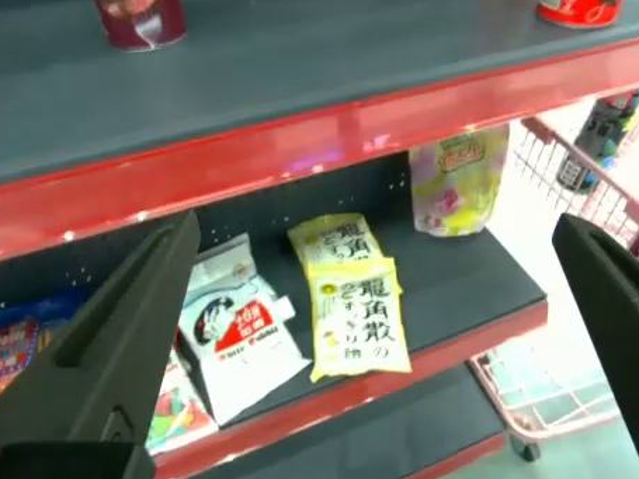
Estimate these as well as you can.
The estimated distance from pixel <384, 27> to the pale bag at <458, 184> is 38.9 cm.
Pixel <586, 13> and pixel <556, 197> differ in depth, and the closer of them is pixel <586, 13>.
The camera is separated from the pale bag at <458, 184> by 71.9 cm.
